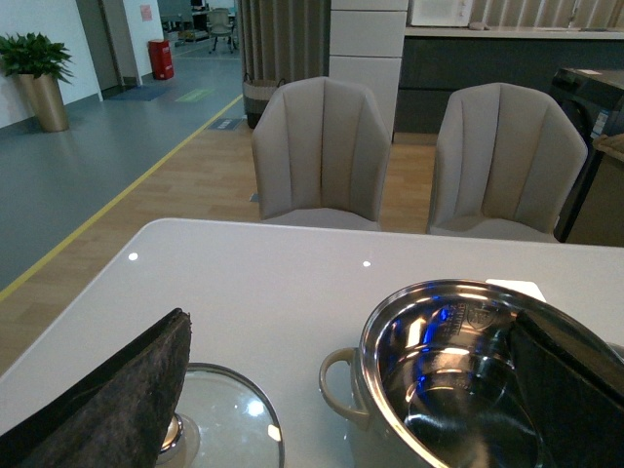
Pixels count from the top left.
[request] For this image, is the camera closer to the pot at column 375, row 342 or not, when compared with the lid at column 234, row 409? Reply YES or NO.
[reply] YES
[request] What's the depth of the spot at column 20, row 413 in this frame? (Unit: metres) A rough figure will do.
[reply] Looks like 0.46 m.
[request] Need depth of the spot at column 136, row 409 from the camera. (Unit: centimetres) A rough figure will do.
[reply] Estimated at 7 cm.
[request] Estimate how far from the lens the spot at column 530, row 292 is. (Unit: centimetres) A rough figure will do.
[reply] It's roughly 66 cm from the lens.
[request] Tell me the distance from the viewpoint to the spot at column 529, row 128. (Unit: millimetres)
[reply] That's 1273 mm.
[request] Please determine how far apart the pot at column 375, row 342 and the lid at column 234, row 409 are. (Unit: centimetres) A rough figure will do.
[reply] About 21 cm.
